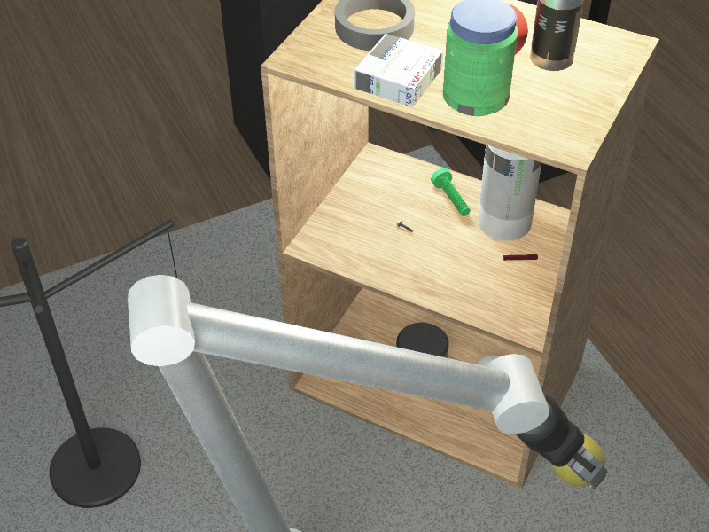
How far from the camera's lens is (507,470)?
1.62m

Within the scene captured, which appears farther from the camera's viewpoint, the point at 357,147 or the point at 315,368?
the point at 357,147

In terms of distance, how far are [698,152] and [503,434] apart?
1.74 m

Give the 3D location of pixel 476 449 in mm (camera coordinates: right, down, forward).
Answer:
(186, 280, 1649)

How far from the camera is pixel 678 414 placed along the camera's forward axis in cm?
250.3

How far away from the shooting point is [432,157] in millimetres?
2113

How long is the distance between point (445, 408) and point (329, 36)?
661 mm

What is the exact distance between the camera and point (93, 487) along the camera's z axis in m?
1.60

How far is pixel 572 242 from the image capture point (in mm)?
1227

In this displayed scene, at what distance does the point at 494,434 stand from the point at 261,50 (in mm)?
1378

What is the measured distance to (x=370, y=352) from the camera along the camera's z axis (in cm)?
106.1

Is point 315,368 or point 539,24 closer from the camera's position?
point 315,368

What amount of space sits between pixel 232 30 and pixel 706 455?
159.7 cm

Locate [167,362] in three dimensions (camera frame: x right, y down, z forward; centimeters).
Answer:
(-17.3, 8.9, 99.9)

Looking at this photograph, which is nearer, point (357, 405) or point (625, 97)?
point (625, 97)

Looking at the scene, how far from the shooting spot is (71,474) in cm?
161.9

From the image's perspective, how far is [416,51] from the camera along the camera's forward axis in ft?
4.06
